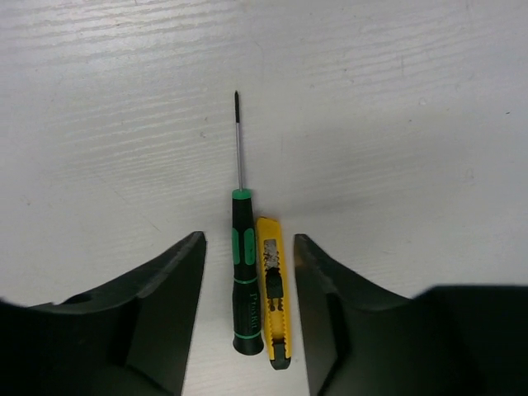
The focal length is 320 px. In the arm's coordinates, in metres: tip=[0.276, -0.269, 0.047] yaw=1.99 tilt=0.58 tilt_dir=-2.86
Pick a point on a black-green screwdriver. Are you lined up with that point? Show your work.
Black-green screwdriver: pixel (242, 280)
Spot straight below the gripper: (246, 224)
Offset right in the picture ≈ -0.003 m
Offset up in the picture ≈ -0.033 m
Picture right, in the arm's axes = (cos(yaw), sin(yaw)) = (cos(1.99), sin(1.99)) = (-0.407, 0.913)
Picture up, in the arm's axes = (-sin(yaw), cos(yaw)) = (-0.913, -0.407)
Move = offset right × picture right + offset up × picture up = -0.003 × (-0.407, 0.913) + (-0.033) × (-0.913, -0.407) = (0.031, 0.011) m
Target = tip + move = (0.276, -0.269) + (0.031, 0.011) = (0.307, -0.258) m
Length of the move = √(0.031² + 0.011²) = 0.033 m
Lined up (within 0.02 m)? 0.033 ≥ 0.02, so no
